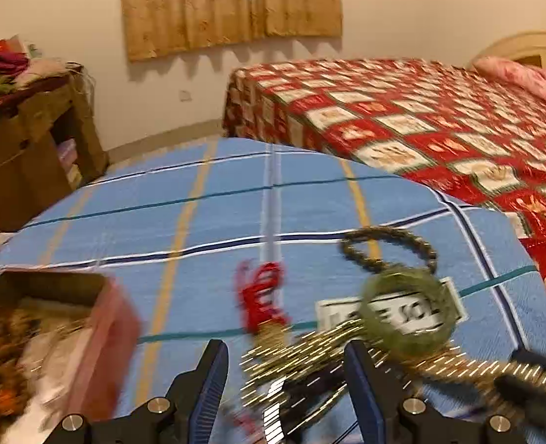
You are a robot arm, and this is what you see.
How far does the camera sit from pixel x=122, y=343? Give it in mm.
159 mm from the camera.

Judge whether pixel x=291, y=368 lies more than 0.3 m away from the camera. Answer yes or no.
no

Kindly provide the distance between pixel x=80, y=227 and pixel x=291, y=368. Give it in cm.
Approximately 27.4 cm.

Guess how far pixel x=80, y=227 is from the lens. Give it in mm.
Around 285 mm.

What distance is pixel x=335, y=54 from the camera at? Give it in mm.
Close to 2078 mm.

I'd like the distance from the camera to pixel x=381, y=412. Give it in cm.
6.5 cm.

